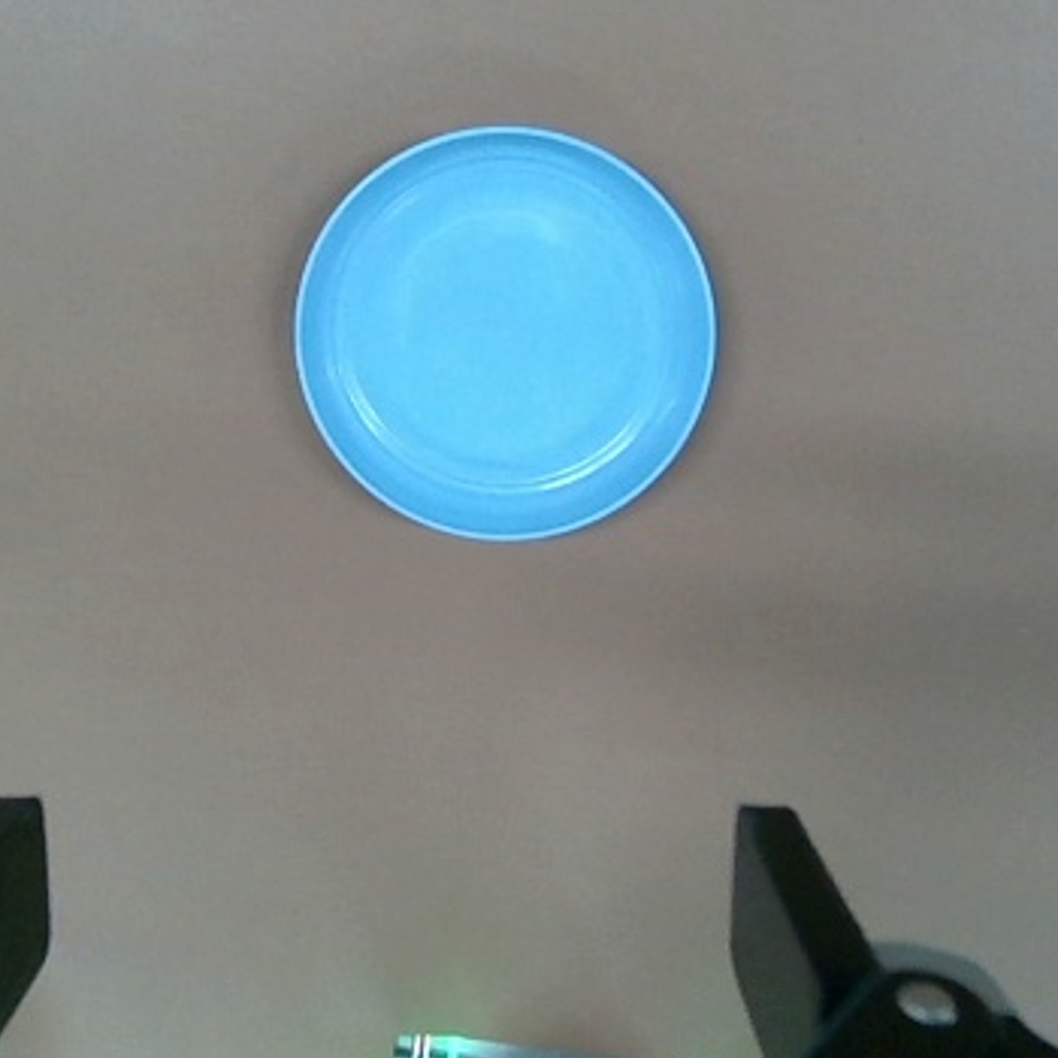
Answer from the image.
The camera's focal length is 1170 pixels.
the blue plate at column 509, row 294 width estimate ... 20 centimetres.
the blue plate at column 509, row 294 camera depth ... 57 centimetres.
